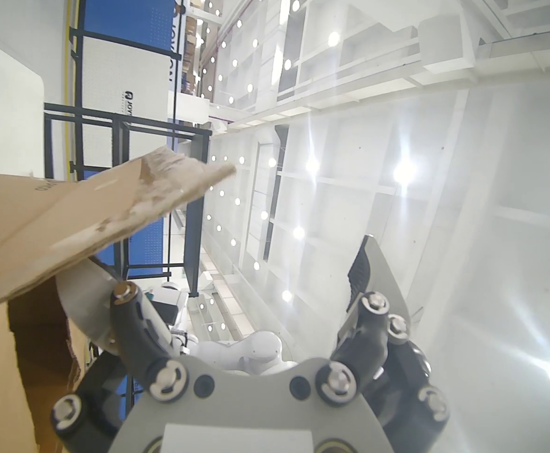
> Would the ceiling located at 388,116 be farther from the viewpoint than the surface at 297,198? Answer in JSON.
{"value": false}
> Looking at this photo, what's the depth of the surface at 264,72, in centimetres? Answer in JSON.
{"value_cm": 513.3}
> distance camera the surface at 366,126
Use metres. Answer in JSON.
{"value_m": 4.823}
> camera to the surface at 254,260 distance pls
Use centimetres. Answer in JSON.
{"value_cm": 704.0}
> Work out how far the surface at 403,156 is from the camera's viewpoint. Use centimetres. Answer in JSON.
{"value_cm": 484.4}
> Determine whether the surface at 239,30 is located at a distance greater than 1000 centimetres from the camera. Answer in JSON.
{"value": false}
